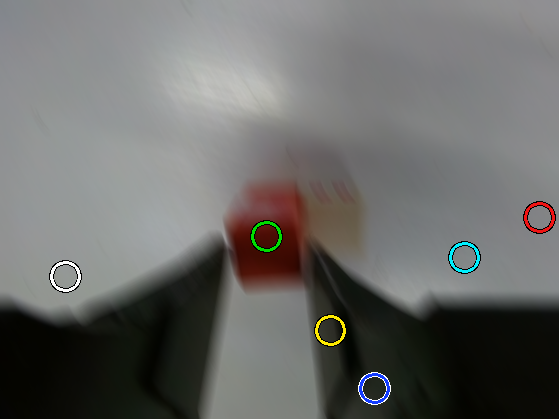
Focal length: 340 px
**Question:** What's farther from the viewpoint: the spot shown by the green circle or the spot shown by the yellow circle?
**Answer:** the spot shown by the green circle

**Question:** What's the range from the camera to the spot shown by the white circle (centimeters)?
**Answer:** 22.5cm

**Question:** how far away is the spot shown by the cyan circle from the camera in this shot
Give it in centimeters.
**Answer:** 20.3cm

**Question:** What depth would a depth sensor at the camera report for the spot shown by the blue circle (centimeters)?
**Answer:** 5.6cm

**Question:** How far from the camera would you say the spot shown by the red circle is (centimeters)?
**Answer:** 19.2cm

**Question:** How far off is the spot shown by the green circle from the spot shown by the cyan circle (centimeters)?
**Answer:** 13.2cm

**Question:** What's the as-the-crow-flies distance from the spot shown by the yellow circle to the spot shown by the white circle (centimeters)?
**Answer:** 21.0cm

